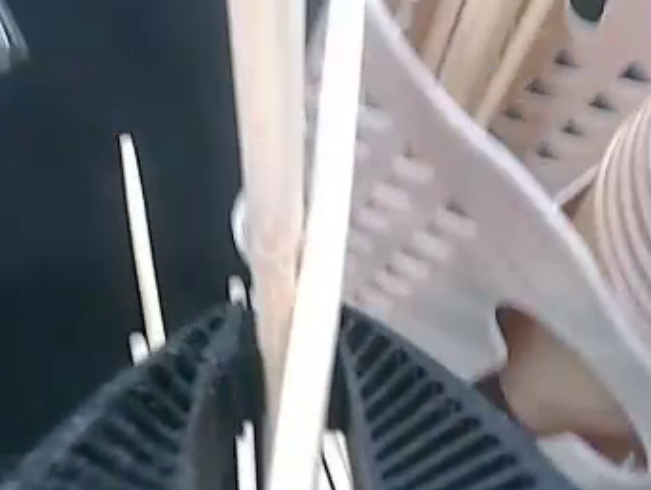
Q1. How far away does the point at column 202, row 169 sit from the point where this was shot?
A1. 32.2 cm

Q2. I want to know how far the point at column 205, row 285 is from the camera.
A2. 30.8 cm

Q3. Estimate the camera's range to the point at column 88, row 35.
A3. 32.7 cm

Q4. Distance from the point at column 236, row 268 to the point at column 103, row 249?
A4. 4.7 cm

Q5. Along the viewing direction, how far away is the point at column 103, row 249?
A5. 30.2 cm

Q6. What's the distance between the point at column 103, row 236 and the point at column 202, row 169?
A6. 4.4 cm

Q7. Tell me how far it is between the point at column 33, row 194 and the point at column 88, row 35.
A7. 6.8 cm

